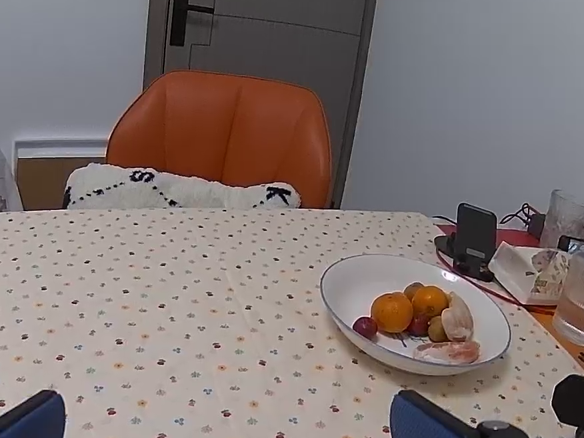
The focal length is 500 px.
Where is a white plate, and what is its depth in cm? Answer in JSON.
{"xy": [355, 281], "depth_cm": 53.4}
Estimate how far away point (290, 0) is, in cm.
168.4
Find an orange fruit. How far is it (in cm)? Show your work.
Pixel: (392, 311)
Edge pixels: (391, 292), (391, 333)
Apparent size = 333 - 292 = 41 px
True size ~ 4.0 cm
Distance from the camera = focal length * true size / apparent size = 500 * 4.0 / 41 = 48.8 cm
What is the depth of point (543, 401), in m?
0.411
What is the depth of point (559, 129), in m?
0.973
